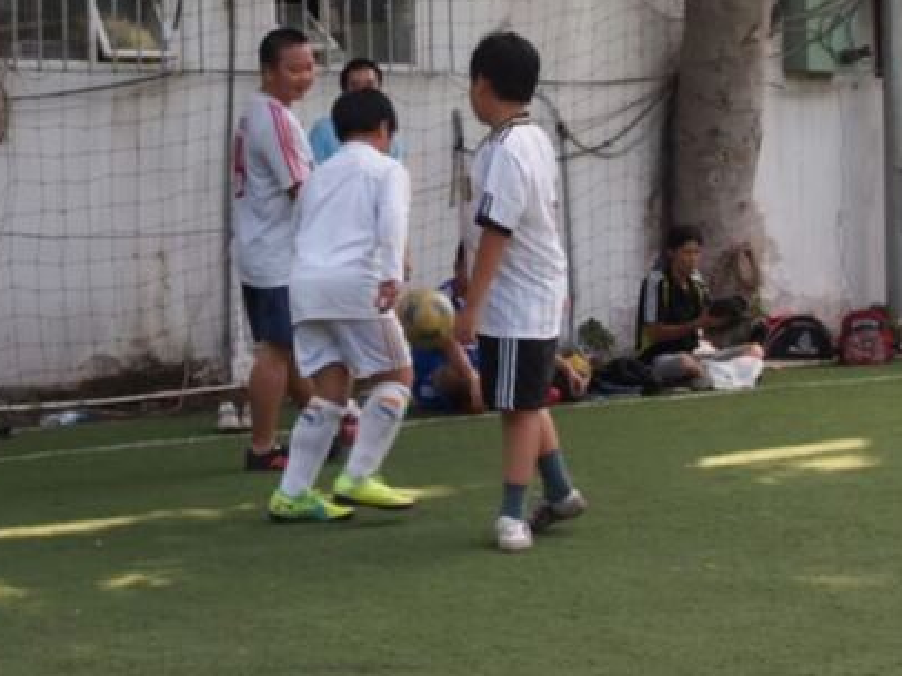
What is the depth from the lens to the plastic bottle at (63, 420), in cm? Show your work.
Edges: (39, 422), (88, 415)
Real size parallel to the image plane: about 25.9 cm
Size in pixels = sqrt((88 - 39)^2 + (422 - 415)^2) = 49 px
Focal length: about 2300 px
Depth = focal length * real size / size in pixels = 2300 * 25.9 / 49 = 1215.7 cm
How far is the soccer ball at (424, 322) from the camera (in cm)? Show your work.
Edges: (427, 287), (427, 348)
Real size parallel to the image plane: about 29.3 cm
Size in pixels = 348 - 287 = 61 px
Depth = focal length * real size / size in pixels = 2300 * 29.3 / 61 = 1104.8 cm
